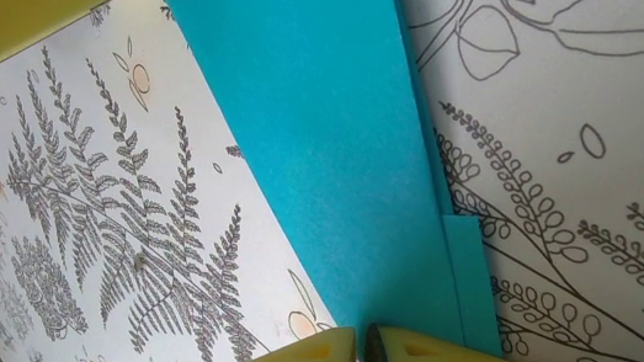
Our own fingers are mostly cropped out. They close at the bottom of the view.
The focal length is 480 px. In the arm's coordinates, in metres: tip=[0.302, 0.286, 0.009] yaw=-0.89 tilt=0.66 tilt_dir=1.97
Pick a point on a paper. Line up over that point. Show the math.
Paper: at (325, 115)
Where the gripper would land: (370, 346)
Offset right in the image: about -0.006 m
Offset up in the image: about 0.045 m
Image right, in the arm's axes = (cos(yaw), sin(yaw)) = (cos(-0.89), sin(-0.89)) = (0.629, -0.777)
Image up, in the arm's axes = (-sin(yaw), cos(yaw)) = (0.777, 0.629)
Move = offset right * image right + offset up * image up = -0.006 * (0.629, -0.777) + 0.045 * (0.777, 0.629) = (0.031, 0.033) m
Goal = tip + move = (0.302, 0.286) + (0.031, 0.033) = (0.333, 0.319) m
Length of the move = sqrt(0.031^2 + 0.033^2) = 0.045 m
Already lined up (within 0.02 m)? 0.045 >= 0.02, so no
